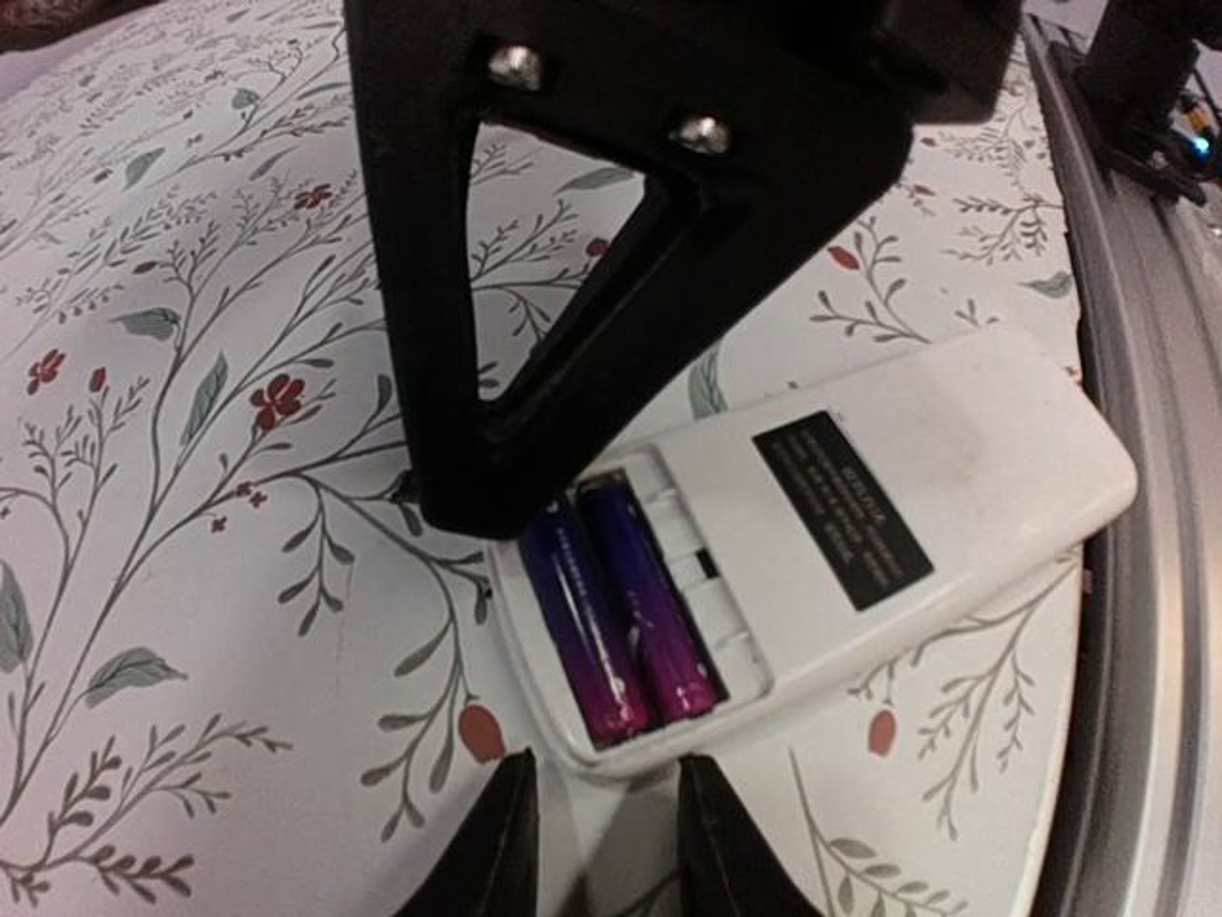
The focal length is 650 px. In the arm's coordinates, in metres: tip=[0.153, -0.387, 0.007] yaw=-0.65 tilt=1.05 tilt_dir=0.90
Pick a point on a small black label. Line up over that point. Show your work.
Small black label: pixel (875, 558)
Where the gripper would land: (607, 779)
Error right in the picture ≈ 0.045 m
Error up in the picture ≈ 0.033 m
Picture right, in the arm's axes = (cos(yaw), sin(yaw)) = (cos(-0.65), sin(-0.65)) = (0.796, -0.605)
Picture up, in the arm's axes = (-sin(yaw), cos(yaw)) = (0.605, 0.796)
Move = error right * picture right + error up * picture up = 0.045 * (0.796, -0.605) + 0.033 * (0.605, 0.796) = (0.056, -0.001) m
Target = tip + move = (0.153, -0.387) + (0.056, -0.001) = (0.209, -0.388) m
Distance to move = sqrt(0.056^2 + (-0.001)^2) = 0.056 m
Already lined up (within 0.02 m)? 0.056 >= 0.02, so no
